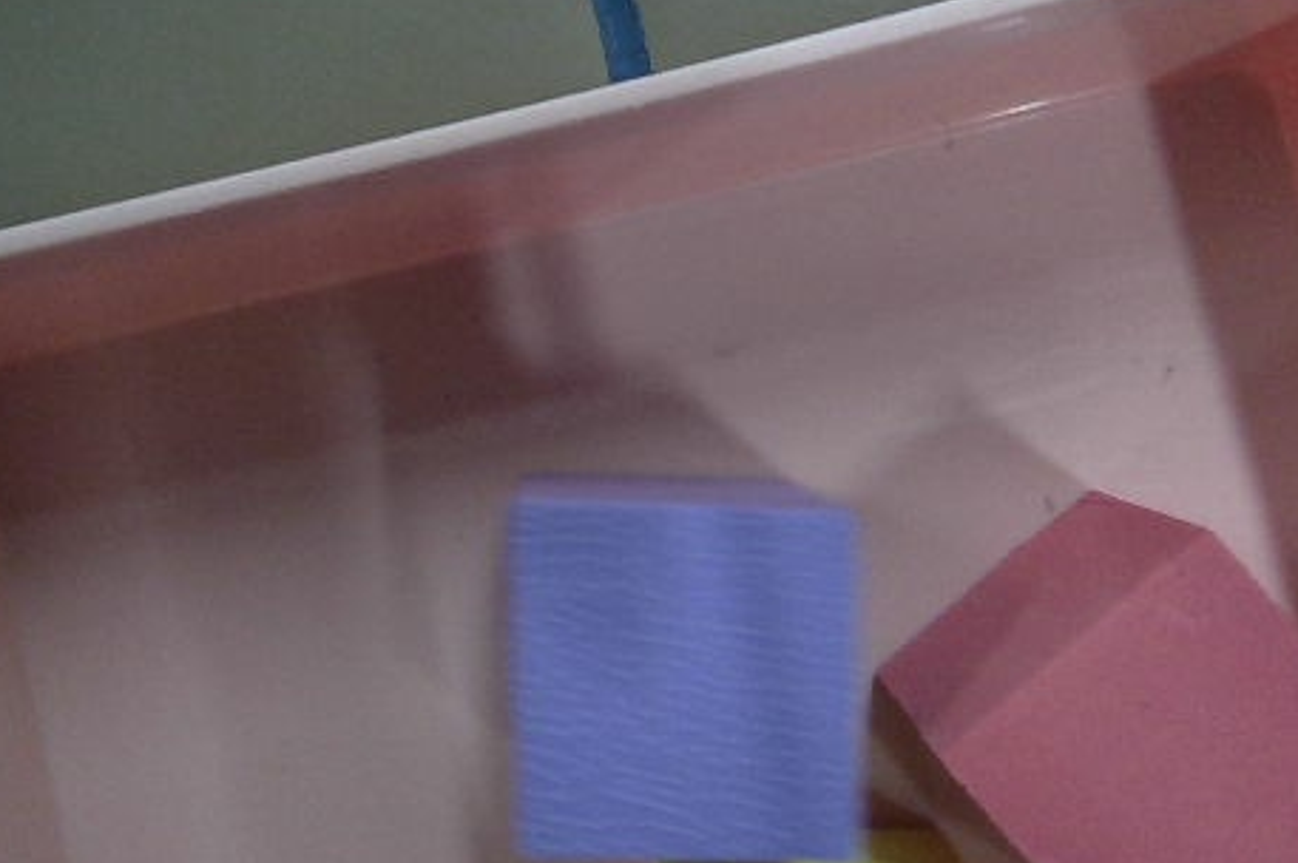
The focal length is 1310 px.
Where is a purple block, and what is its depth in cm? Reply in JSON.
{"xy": [683, 608], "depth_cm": 23.2}
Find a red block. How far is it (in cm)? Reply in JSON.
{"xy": [1143, 722], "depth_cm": 22.7}
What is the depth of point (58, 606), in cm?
30.1
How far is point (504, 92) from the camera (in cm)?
30.3
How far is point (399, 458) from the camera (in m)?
0.298
